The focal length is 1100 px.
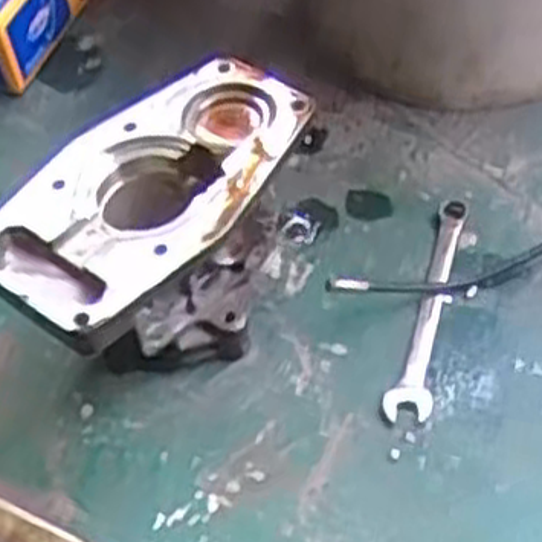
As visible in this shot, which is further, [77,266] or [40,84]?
[40,84]

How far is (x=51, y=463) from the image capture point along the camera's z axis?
24.89 inches

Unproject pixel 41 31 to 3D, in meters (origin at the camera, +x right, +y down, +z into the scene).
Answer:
(-0.169, -0.177, 0.811)

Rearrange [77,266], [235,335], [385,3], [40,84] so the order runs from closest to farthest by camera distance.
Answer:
[77,266], [235,335], [385,3], [40,84]

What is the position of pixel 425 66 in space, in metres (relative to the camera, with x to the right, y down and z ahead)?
(0.107, -0.143, 0.758)

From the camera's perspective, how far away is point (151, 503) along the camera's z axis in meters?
0.613

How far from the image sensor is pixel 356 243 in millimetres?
706

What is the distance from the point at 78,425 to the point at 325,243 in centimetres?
19.2

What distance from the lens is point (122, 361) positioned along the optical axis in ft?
2.181

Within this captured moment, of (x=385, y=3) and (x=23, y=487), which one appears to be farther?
(x=385, y=3)

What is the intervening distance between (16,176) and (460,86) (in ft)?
1.036

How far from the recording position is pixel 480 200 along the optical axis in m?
0.722

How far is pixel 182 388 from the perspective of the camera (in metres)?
0.655

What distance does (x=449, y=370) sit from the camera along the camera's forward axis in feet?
2.119

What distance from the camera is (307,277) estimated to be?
691mm

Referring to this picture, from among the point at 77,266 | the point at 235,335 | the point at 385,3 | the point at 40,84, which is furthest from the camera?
the point at 40,84

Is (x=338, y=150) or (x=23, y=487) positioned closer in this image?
(x=23, y=487)

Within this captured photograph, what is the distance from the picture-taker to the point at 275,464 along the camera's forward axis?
62.2 centimetres

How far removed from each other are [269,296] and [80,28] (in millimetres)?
310

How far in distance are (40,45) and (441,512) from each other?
45.3 cm

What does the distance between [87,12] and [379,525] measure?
47.9 centimetres

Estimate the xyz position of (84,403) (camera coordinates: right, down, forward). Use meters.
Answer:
(-0.109, 0.078, 0.655)

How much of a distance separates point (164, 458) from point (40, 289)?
124mm
